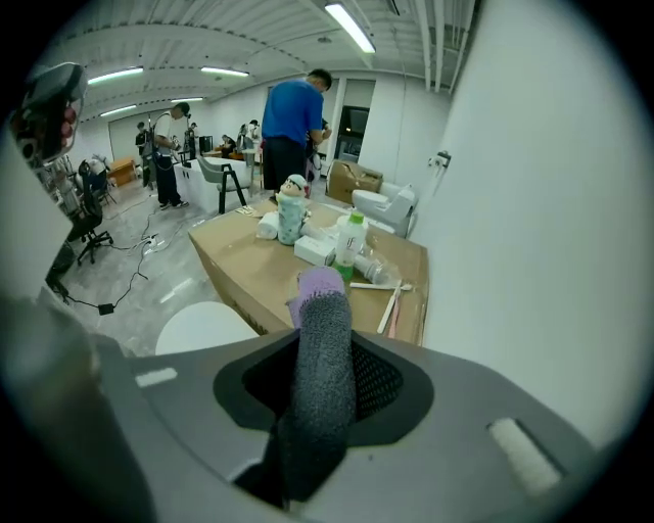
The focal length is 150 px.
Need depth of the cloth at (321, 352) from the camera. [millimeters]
78 millimeters

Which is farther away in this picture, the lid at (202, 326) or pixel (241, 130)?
pixel (241, 130)

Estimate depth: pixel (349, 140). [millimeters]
3193 millimeters

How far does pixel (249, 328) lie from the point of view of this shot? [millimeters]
482 millimeters

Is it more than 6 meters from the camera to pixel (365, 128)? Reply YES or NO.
NO

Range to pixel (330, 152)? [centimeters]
342.6 centimeters

